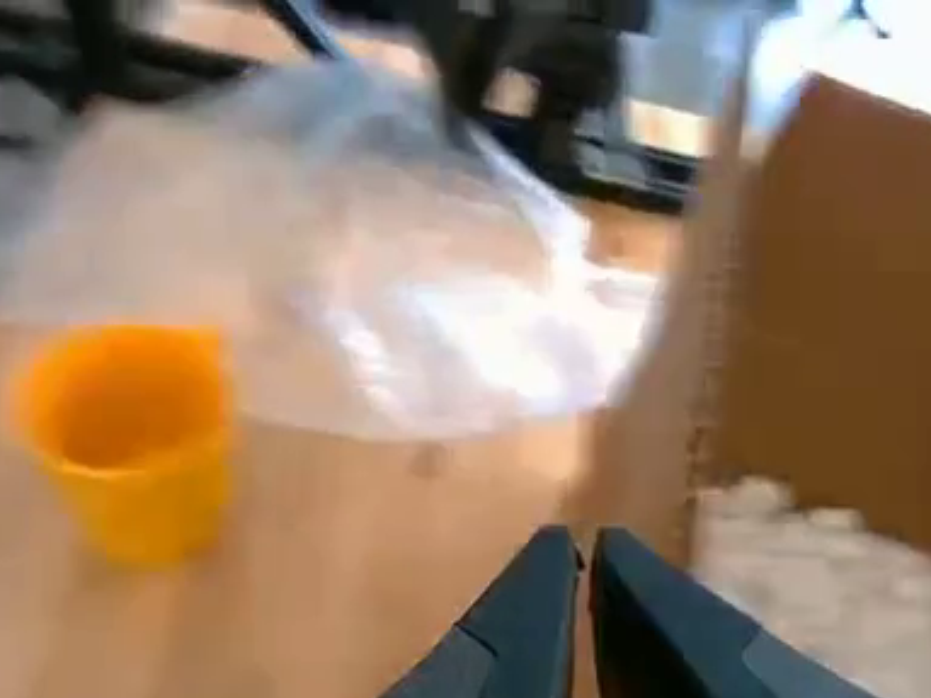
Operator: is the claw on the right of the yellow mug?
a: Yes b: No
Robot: a
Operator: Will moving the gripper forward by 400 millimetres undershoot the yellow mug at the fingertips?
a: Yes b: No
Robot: b
